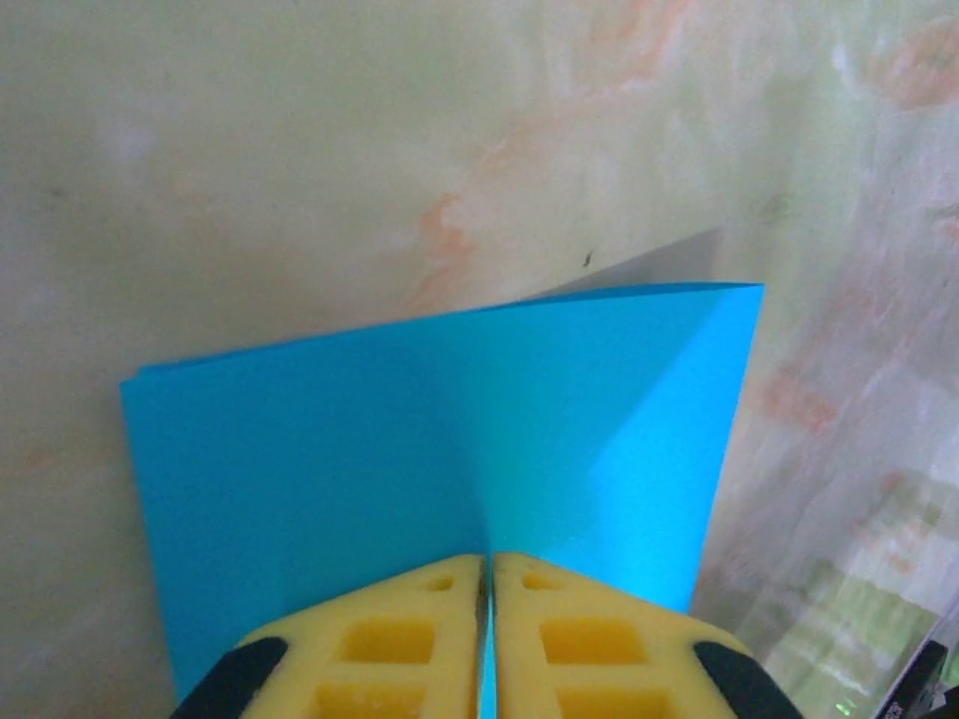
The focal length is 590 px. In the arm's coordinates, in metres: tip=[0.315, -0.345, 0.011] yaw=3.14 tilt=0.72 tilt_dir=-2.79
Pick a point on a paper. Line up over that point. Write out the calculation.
Paper: at (435, 435)
Going straight down, the gripper lands at: (486, 543)
Offset right in the picture ~ -0.012 m
Offset up in the picture ~ 0.023 m
Picture right, in the arm's axes = (cos(yaw), sin(yaw)) = (cos(3.14), sin(3.14)) = (-1.000, 0.002)
Picture up, in the arm's axes = (-sin(yaw), cos(yaw)) = (-0.002, -1.000)
Move = offset right * picture right + offset up * picture up = -0.012 * (-1.000, 0.002) + 0.023 * (-0.002, -1.000) = (0.012, -0.023) m
New position = tip + move = (0.315, -0.345) + (0.012, -0.023) = (0.327, -0.368) m
Distance to move = sqrt(0.012**2 + (-0.023)**2) = 0.026 m
Lined up before the move (within 0.02 m)? 0.026 >= 0.02, so no
